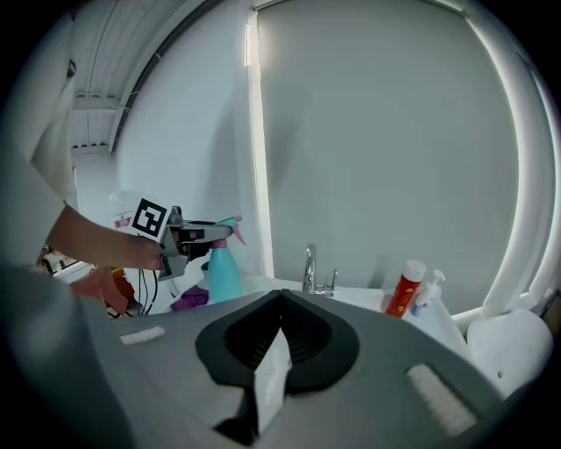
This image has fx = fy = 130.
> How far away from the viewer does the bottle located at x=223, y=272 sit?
26.9 cm.
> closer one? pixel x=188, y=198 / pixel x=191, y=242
Pixel x=191, y=242.
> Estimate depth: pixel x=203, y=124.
46.3 cm.
